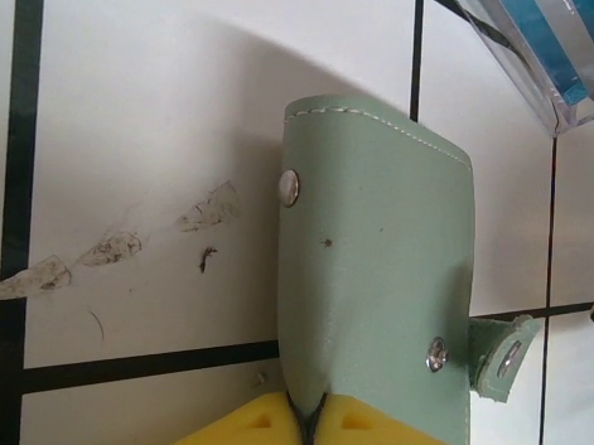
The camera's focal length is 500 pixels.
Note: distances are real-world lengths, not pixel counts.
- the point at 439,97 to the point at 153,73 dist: 0.093 m.
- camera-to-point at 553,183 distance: 0.208 m.
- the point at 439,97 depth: 0.152 m.
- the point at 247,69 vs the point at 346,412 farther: The point at 247,69.
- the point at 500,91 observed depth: 0.177 m.
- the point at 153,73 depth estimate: 0.091 m.
